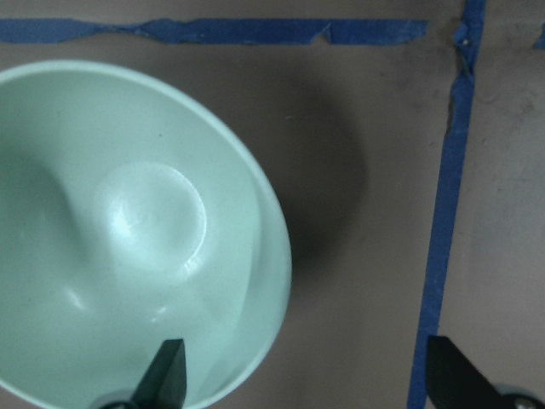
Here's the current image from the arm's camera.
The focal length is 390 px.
| the bowl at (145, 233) left-right relation to gripper | Left |
| jaw tips to the bowl forward along the gripper's pointing direction | 0.030 metres |
| Vertical TCP aim correction toward the bowl (wrist cam) | Up |
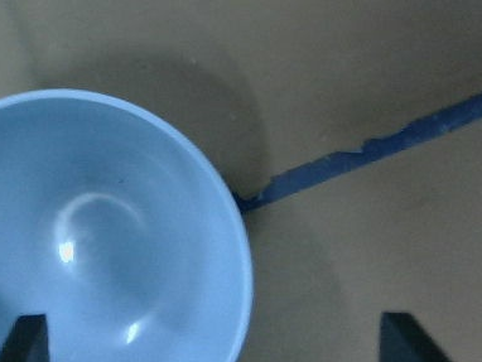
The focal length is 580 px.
| the bowl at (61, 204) left-right relation to gripper | Left |
| jaw tips to the bowl forward along the gripper's pointing direction | 0.093 metres |
